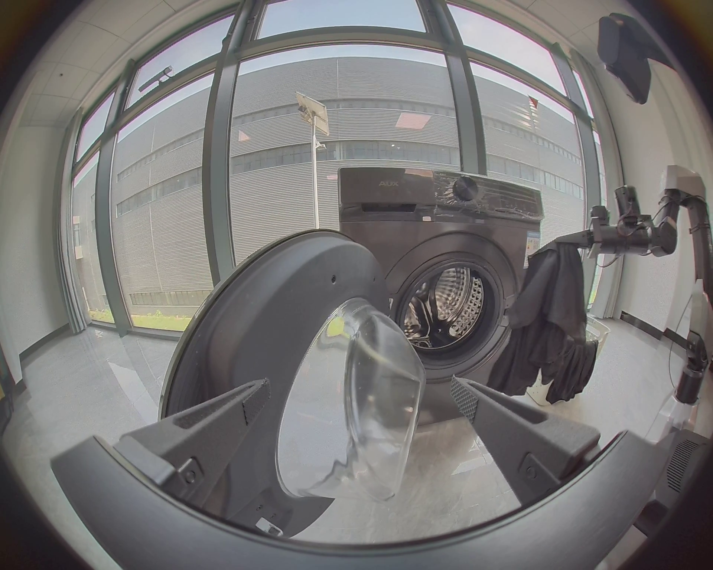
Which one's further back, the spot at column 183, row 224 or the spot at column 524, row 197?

the spot at column 183, row 224

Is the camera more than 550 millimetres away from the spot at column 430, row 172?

no

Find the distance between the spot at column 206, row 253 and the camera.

989 millimetres

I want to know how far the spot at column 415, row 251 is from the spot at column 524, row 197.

361 millimetres

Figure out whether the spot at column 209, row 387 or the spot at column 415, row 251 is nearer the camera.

the spot at column 209, row 387

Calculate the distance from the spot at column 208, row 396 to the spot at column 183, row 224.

1377 millimetres

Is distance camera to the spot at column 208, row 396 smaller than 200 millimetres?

yes

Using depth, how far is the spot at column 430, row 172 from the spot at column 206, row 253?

1246 millimetres

